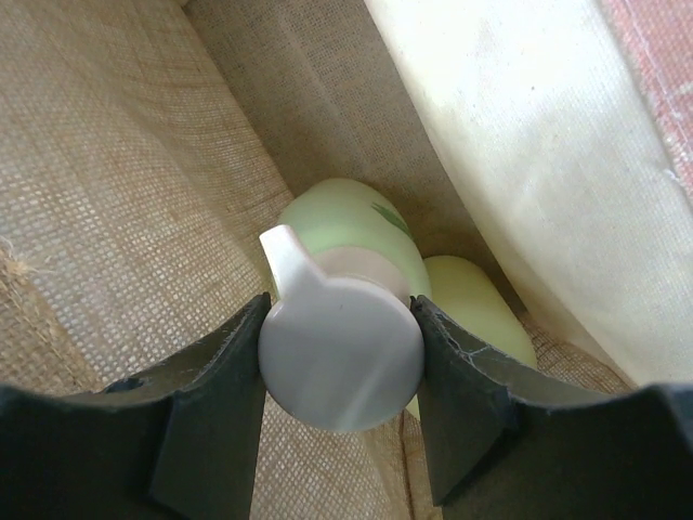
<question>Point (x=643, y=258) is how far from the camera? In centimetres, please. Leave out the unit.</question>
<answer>10.7</answer>
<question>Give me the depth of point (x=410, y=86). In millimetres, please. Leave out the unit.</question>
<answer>143</answer>
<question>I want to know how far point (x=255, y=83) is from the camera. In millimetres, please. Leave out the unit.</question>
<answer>299</answer>
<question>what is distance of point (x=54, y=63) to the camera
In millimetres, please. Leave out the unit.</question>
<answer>147</answer>
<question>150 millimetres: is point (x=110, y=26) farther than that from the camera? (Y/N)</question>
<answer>Y</answer>
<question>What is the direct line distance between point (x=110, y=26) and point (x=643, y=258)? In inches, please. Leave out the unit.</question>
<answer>9.6</answer>
